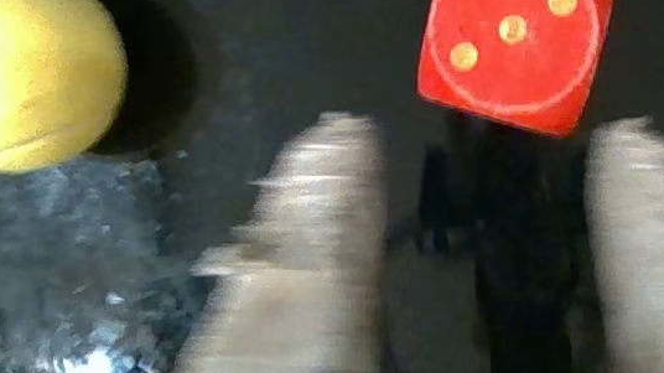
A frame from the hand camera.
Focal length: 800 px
Q1. How far back from the lens is the spot at pixel (570, 170)? A rough figure will do. Say it as you would aloud.
A1. Twenty-six centimetres.

Q2. Say the depth of the spot at pixel (15, 157). A rough figure will do. Say it as you would aloud.
A2. Twenty-six centimetres.

Q3. How far is the ball located at (8, 63) from where the picture was taken? A rough figure will do. Say it as you would aloud.
A3. Twenty-four centimetres.

